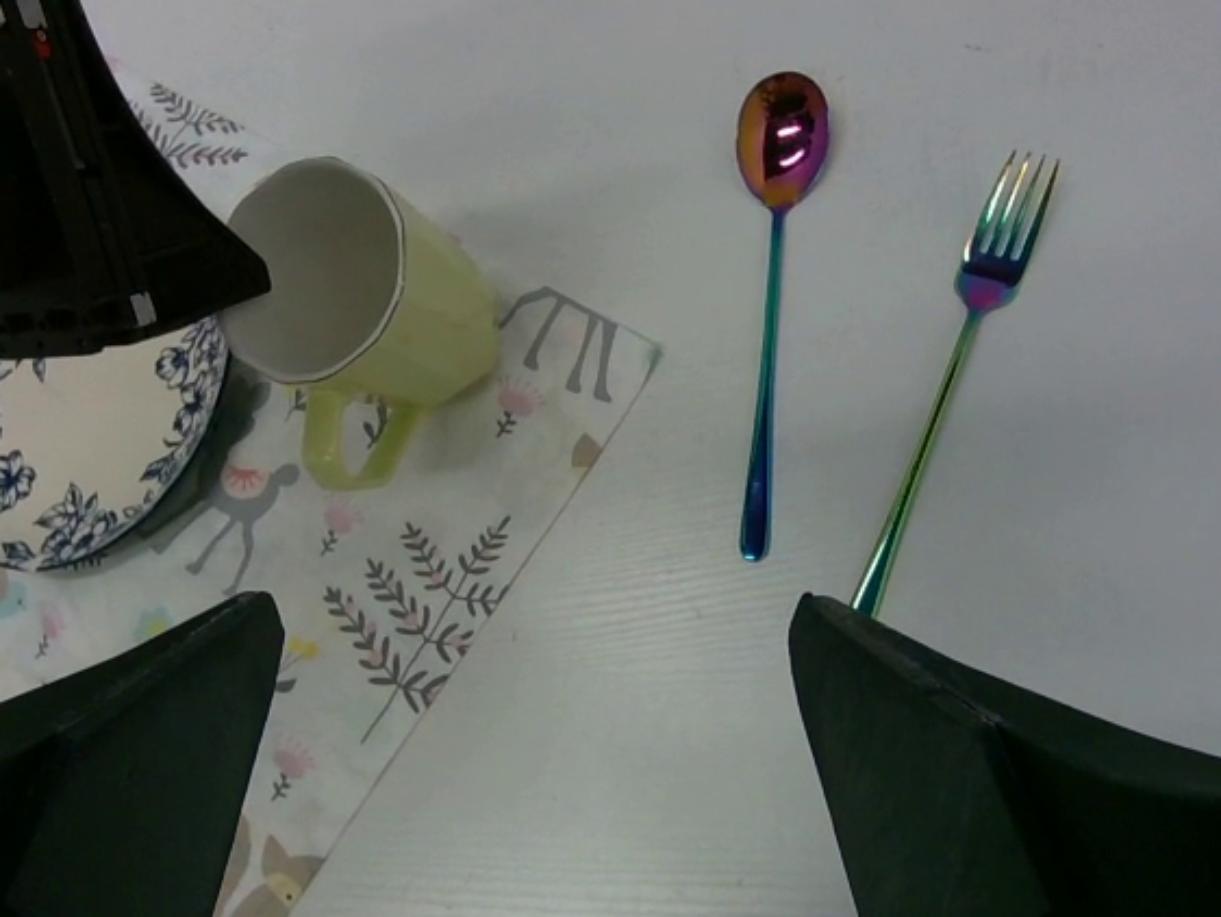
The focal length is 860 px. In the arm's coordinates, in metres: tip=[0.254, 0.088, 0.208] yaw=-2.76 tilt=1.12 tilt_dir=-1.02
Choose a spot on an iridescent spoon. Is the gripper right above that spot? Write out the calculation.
Iridescent spoon: at (774, 300)
Going straight down, the gripper lands at: (701, 659)
Gap right in the image ≈ 0.037 m
Gap up in the image ≈ 0.148 m
Image right, in the arm's axes = (cos(yaw), sin(yaw)) = (cos(-2.76), sin(-2.76)) = (-0.928, -0.372)
Image up, in the arm's axes = (-sin(yaw), cos(yaw)) = (0.372, -0.928)
Move = gap right × image right + gap up × image up = 0.037 × (-0.928, -0.372) + 0.148 × (0.372, -0.928) = (0.021, -0.151) m
Target = tip + move = (0.254, 0.088) + (0.021, -0.151) = (0.275, -0.063) m
Length of the move = √(0.021² + (-0.151)²) = 0.152 m
Lined up (within 0.02 m)? 0.152 ≥ 0.02, so no
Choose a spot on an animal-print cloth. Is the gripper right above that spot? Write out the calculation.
Animal-print cloth: at (431, 605)
Going straight down, the gripper lands at: (701, 659)
Gap right in the image ≈ -0.118 m
Gap up in the image ≈ 0.025 m
Image right, in the arm's axes = (cos(yaw), sin(yaw)) = (cos(-2.76), sin(-2.76)) = (-0.928, -0.372)
Image up, in the arm's axes = (-sin(yaw), cos(yaw)) = (0.372, -0.928)
Move = gap right × image right + gap up × image up = -0.118 × (-0.928, -0.372) + 0.025 × (0.372, -0.928) = (0.119, 0.021) m
Target = tip + move = (0.254, 0.088) + (0.119, 0.021) = (0.373, 0.109) m
Length of the move = √(0.119² + 0.021²) = 0.121 m
Lined up (within 0.02 m)? 0.121 ≥ 0.02, so no
